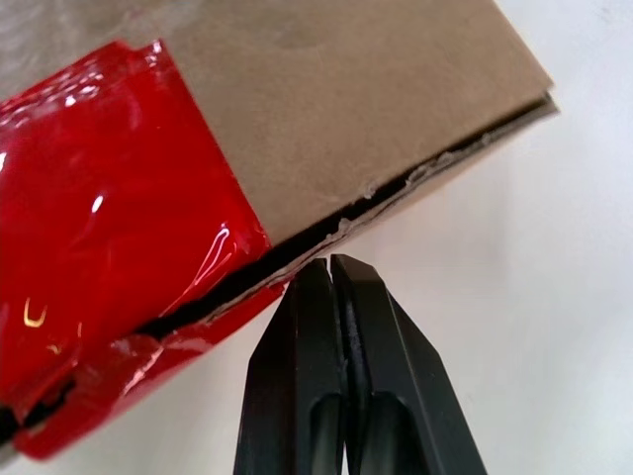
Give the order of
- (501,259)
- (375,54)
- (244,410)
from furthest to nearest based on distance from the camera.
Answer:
(501,259) > (375,54) > (244,410)

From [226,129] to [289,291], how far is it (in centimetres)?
3.5

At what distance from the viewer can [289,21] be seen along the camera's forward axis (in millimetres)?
85

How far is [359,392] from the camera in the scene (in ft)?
0.198

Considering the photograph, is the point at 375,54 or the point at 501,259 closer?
the point at 375,54

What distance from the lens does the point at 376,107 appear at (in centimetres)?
7.9

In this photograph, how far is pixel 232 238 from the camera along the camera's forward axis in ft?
0.228

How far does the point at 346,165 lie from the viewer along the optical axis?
0.076 m

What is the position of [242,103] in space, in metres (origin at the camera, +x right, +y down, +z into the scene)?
(-0.013, -0.028, 0.080)

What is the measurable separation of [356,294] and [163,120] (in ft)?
0.167

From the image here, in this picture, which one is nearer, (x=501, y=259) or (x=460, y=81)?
(x=460, y=81)

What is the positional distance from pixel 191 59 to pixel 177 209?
0.035 meters

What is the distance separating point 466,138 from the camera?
0.255 ft

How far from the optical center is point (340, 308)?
0.073 meters

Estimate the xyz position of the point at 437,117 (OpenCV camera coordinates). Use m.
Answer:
(0.026, -0.025, 0.078)

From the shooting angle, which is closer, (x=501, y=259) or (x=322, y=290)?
(x=322, y=290)

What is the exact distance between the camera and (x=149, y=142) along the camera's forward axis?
0.076 m

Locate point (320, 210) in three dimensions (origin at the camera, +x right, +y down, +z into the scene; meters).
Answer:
(0.003, -0.005, 0.073)

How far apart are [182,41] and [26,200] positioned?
4.6cm

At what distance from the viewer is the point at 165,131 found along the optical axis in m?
0.077

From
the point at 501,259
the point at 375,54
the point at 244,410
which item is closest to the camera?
the point at 244,410

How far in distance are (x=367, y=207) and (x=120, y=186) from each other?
0.155 feet

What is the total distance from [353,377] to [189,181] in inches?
1.79
